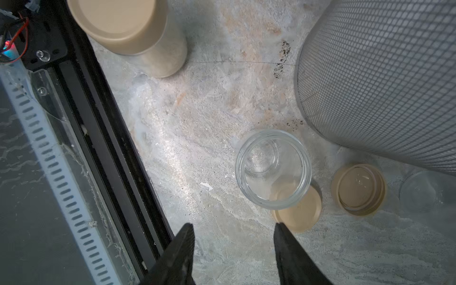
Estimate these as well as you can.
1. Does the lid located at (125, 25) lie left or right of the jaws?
Left.
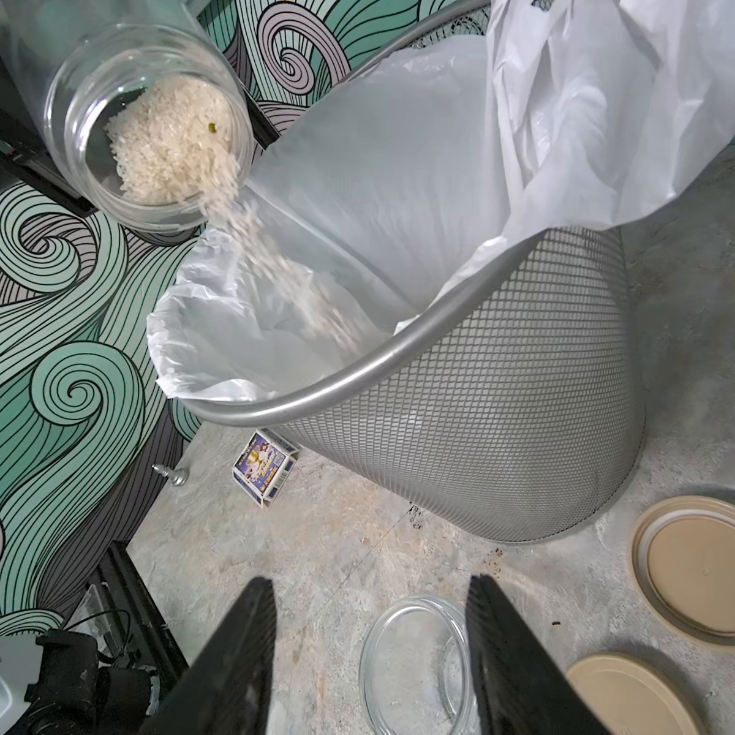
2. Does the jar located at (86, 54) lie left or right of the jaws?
Left.
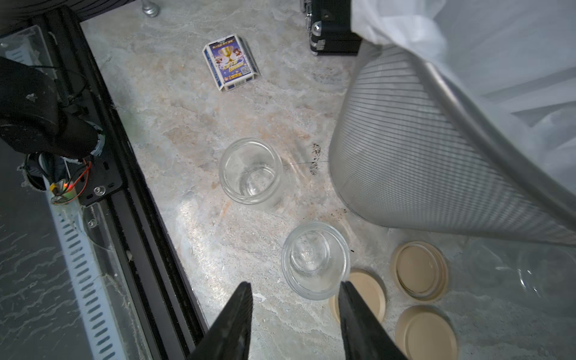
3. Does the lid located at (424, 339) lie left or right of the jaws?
Right.
